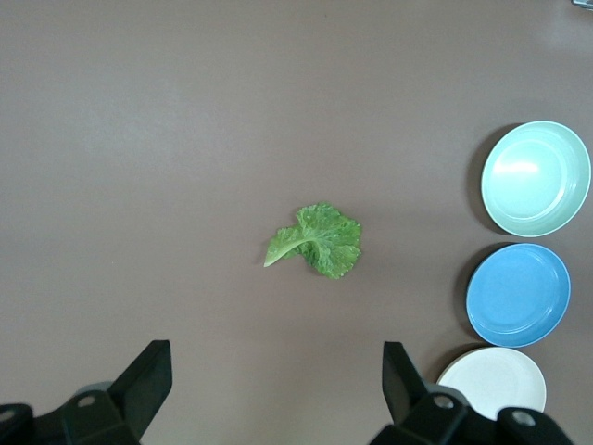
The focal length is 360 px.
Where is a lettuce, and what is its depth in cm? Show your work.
Position in the image: (317, 241)
Edge pixels: (277, 231), (359, 246)
Size in the image = √((359 − 277)² + (246 − 231)²) = 83 px
Actual size ≈ 14.2 cm
Distance = focal length × actual size ÷ size in the image = 360 × 14.2 ÷ 83 = 61.6 cm
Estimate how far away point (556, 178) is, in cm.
63.0
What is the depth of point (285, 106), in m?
0.584
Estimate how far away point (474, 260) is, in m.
0.654
